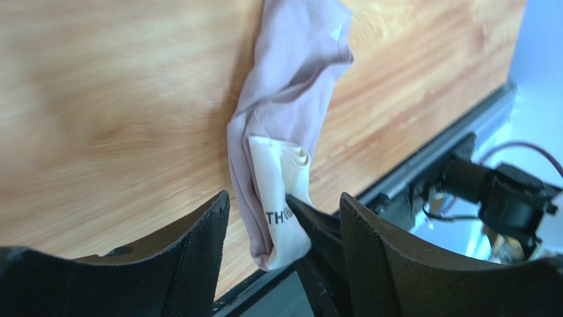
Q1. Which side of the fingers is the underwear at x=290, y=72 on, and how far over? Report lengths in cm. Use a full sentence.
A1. Laterally, the underwear lies away from the gripper tips by 0.4 centimetres to the right.

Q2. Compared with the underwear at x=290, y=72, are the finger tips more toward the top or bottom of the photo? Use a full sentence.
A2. The finger tips are closer to the bottom edge than the underwear at x=290, y=72.

